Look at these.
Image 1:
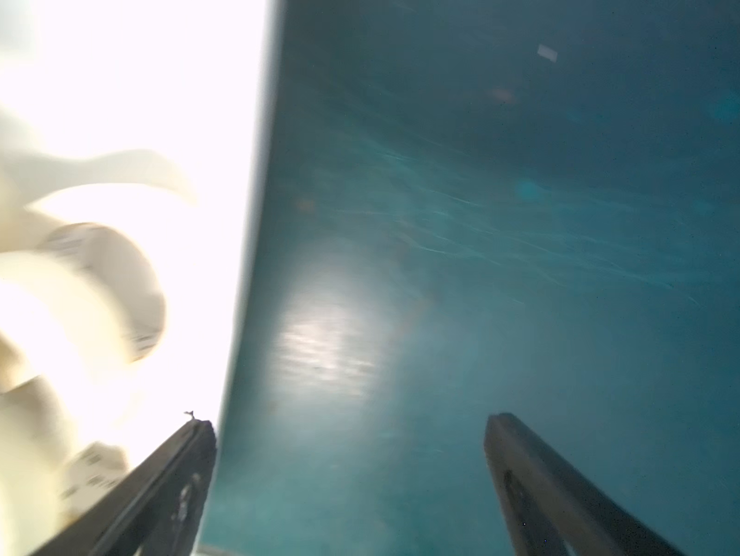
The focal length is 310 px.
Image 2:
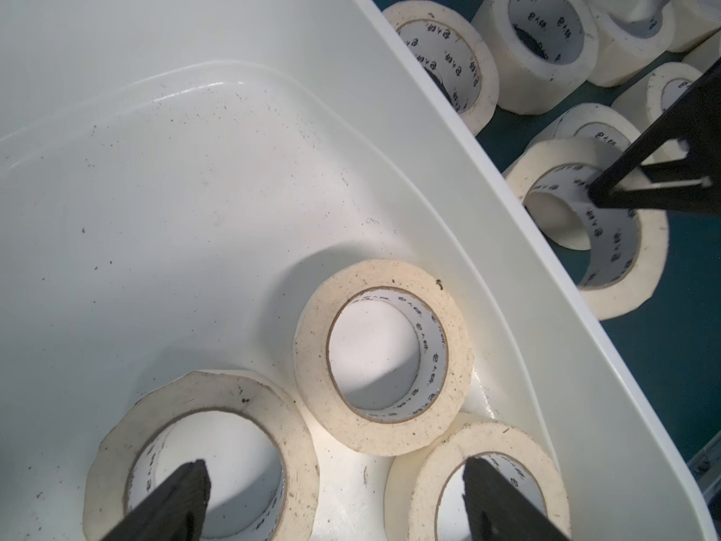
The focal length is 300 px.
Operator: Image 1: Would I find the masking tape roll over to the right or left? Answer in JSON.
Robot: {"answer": "left"}
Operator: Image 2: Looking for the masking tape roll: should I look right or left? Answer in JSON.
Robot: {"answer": "right"}
